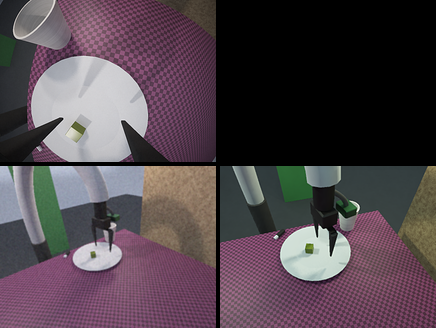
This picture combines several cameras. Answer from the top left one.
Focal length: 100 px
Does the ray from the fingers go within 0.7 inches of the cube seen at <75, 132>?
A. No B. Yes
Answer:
A. No
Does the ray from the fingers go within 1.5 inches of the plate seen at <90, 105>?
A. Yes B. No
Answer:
A. Yes
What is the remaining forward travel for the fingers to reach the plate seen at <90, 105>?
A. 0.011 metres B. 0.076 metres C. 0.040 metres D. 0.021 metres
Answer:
C. 0.040 metres
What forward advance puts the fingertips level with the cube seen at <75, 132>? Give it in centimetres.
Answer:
1.5 centimetres
